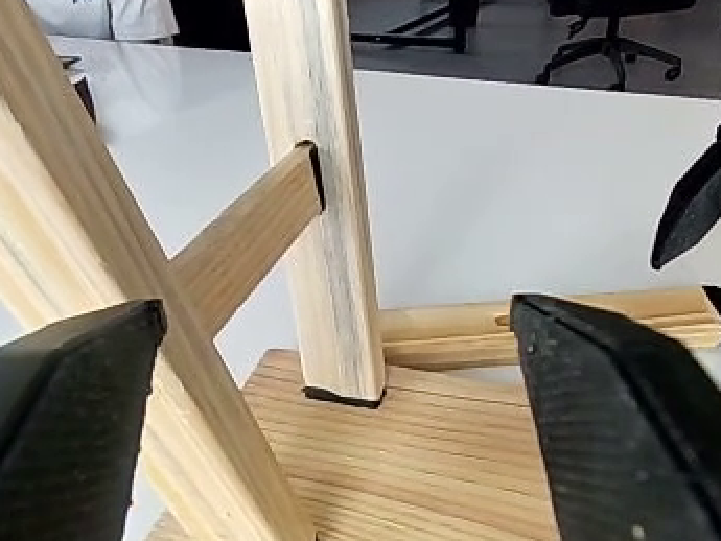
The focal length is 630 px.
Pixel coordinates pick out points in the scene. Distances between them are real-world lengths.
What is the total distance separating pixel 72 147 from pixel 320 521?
182 mm

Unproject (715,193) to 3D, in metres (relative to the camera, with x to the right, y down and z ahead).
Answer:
(0.175, -0.038, 0.328)

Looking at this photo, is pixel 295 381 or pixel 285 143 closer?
pixel 285 143

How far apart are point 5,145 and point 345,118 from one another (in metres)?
0.139

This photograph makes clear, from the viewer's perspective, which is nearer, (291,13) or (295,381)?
(291,13)

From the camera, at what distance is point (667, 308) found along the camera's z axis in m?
0.364

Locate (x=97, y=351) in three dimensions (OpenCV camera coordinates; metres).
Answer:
(-0.033, 0.010, 0.077)

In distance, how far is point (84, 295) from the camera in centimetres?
12.5

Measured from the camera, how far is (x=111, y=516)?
79 mm

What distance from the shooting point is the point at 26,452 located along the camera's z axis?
0.196 ft

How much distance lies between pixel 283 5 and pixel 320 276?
4.14 inches

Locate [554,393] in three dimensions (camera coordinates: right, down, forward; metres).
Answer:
(0.026, 0.016, 0.086)

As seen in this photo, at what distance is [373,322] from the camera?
0.908 ft

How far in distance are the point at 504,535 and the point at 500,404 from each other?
0.230 feet

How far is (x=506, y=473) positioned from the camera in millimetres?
265

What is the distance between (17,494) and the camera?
58 millimetres

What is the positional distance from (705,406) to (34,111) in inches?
4.23

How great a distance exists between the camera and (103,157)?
0.121m

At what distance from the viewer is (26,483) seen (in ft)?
0.194

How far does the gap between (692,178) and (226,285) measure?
0.256 metres
